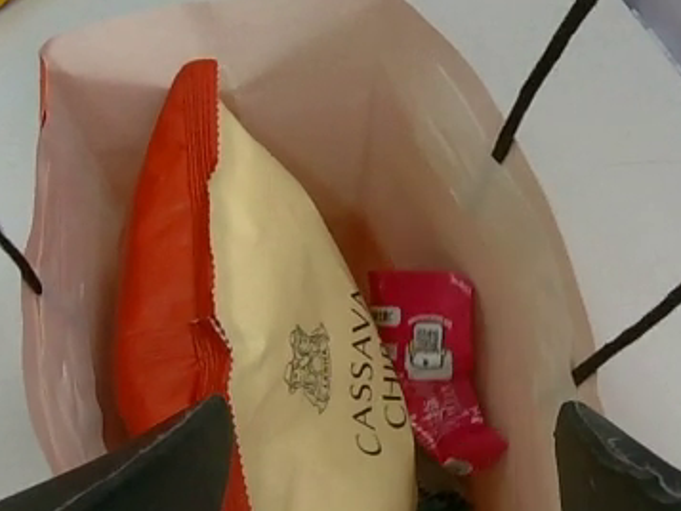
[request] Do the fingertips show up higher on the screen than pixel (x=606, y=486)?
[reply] Yes.
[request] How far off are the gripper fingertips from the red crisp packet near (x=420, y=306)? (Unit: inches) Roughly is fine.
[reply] I'd put it at 7 inches.
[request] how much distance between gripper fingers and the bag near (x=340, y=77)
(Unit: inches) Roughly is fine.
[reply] 6 inches from the fingertips.
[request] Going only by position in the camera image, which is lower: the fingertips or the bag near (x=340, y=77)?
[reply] The fingertips are lower in the camera image.
